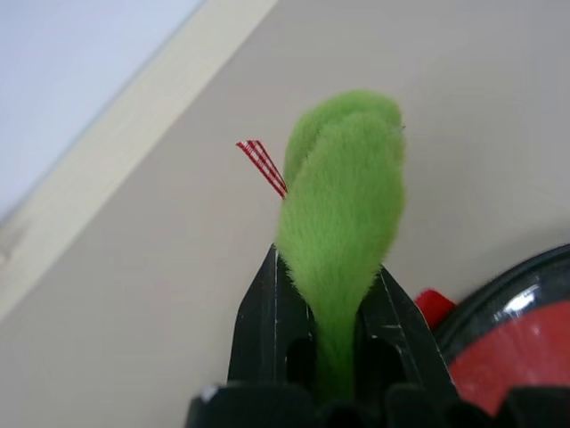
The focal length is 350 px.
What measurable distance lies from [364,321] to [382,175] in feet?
0.087

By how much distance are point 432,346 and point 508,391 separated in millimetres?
12

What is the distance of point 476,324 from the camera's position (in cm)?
13.5

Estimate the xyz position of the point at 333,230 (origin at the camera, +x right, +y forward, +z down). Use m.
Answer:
(0.009, 0.064, 0.003)

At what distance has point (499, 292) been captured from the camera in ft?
0.440

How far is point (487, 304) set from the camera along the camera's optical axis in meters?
0.135

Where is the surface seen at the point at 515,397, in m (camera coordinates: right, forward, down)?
(0.034, 0.051, 0.027)

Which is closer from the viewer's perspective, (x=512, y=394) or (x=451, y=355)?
(x=512, y=394)

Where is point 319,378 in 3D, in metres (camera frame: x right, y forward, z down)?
(0.006, 0.064, 0.030)

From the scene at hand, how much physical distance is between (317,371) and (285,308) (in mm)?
13

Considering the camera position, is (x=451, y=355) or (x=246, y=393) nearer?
(x=246, y=393)

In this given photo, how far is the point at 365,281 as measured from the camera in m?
0.065

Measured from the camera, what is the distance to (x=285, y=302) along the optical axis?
2.54 inches

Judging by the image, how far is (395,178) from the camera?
0.217 ft

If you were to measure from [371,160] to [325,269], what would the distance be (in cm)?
2.2

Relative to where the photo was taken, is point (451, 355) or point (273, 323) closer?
point (273, 323)

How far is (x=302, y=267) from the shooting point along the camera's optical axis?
66mm

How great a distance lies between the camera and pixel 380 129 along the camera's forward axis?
0.066 m

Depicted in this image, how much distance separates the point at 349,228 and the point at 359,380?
1.08 inches

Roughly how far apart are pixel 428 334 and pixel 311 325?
2.1cm

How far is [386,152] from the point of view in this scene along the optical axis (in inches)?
2.59
